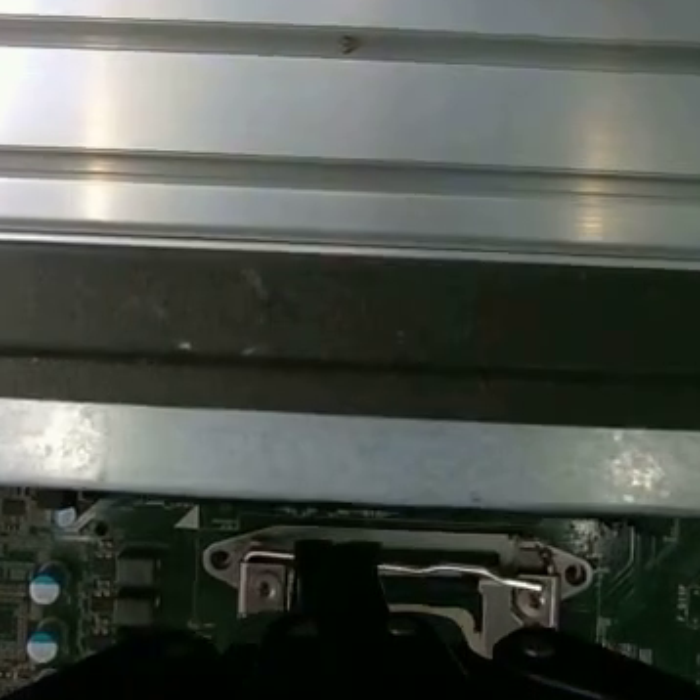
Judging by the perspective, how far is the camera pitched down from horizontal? about 83 degrees
